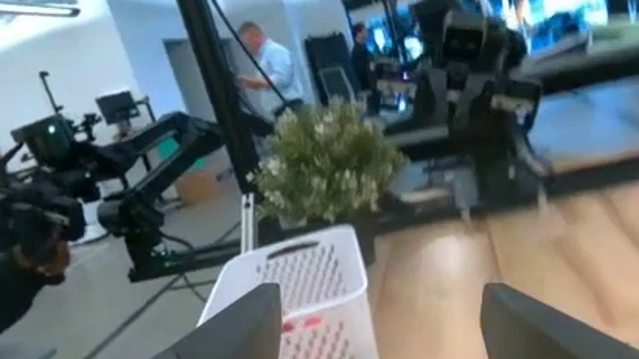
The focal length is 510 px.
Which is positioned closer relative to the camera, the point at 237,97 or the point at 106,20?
the point at 237,97

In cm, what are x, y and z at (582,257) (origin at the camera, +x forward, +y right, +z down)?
(51.8, 27.9, 8.2)

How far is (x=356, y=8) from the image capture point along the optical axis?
4660mm

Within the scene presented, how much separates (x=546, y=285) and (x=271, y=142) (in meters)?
0.368

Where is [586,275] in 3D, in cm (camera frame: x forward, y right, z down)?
(48.0, 26.4, 9.5)

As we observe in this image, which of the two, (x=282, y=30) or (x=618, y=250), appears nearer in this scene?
(x=618, y=250)

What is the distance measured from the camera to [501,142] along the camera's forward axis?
0.729 metres

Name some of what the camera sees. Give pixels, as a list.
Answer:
- tupperware [299,311]

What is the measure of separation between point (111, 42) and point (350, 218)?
5.245 meters

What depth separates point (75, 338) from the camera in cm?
288.4

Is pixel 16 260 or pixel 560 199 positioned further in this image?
pixel 16 260

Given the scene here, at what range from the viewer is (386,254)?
2.262 ft

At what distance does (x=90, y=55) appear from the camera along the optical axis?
5.183 metres

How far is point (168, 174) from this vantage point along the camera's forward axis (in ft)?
3.030

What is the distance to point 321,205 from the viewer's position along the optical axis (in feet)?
1.921

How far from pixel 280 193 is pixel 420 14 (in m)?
0.269

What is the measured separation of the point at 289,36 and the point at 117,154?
173.48 inches

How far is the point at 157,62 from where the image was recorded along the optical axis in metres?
5.389
